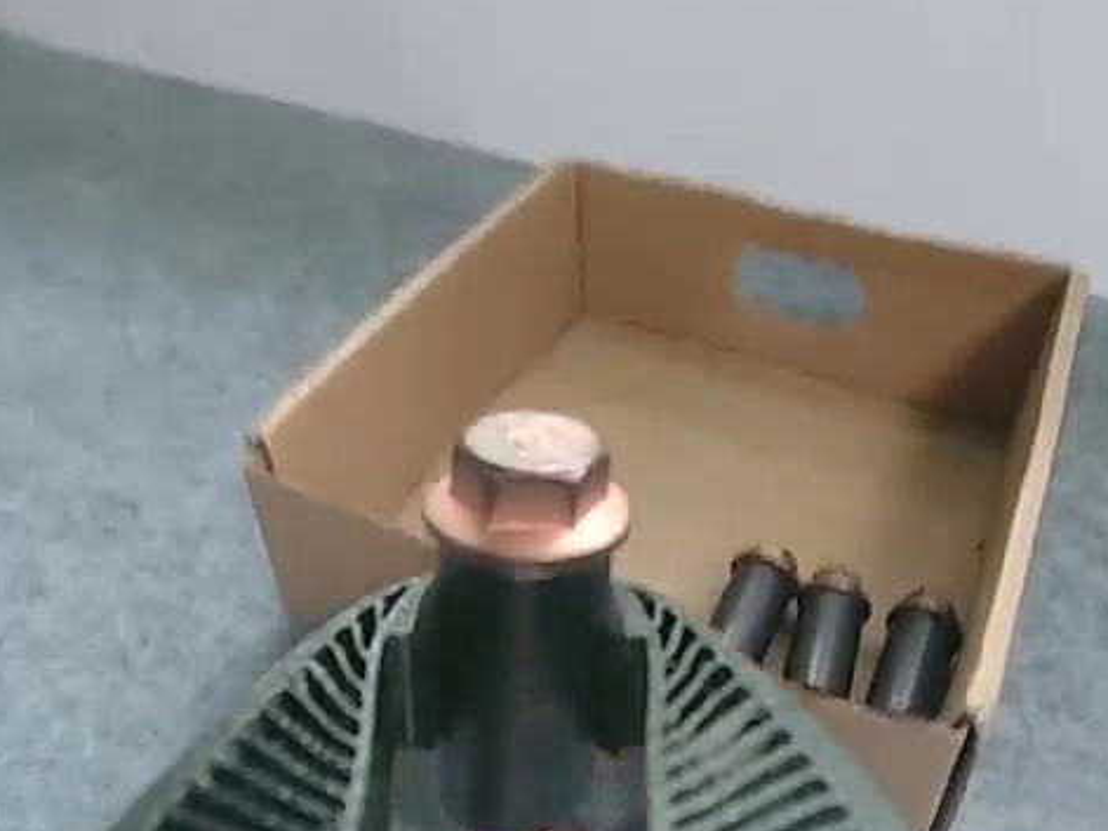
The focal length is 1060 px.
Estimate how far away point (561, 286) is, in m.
0.410
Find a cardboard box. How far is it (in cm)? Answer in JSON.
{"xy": [829, 389], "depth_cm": 41.5}
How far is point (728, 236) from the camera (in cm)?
39.5
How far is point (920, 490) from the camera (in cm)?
37.2
